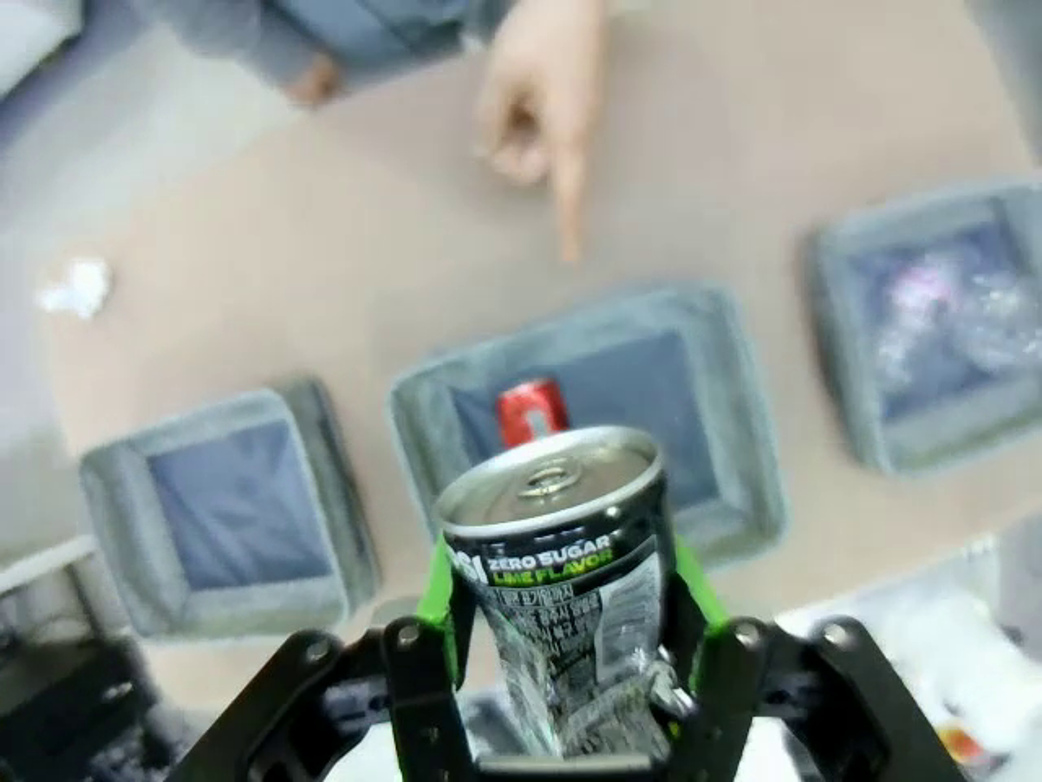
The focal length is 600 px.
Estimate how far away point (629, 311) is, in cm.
49.1
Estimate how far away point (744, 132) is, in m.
0.473
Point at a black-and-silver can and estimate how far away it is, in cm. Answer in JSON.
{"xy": [559, 533], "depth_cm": 10.6}
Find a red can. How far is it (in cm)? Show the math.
Location: (529, 411)
Edge pixels: (498, 421), (562, 400)
Size in pixels = sqrt((562 - 498)^2 + (421 - 400)^2) = 67 px
True size ≈ 5.4 cm
Distance = focal length * true size / size in pixels = 600 * 5.4 / 67 = 48.4 cm
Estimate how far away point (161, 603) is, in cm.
56.5
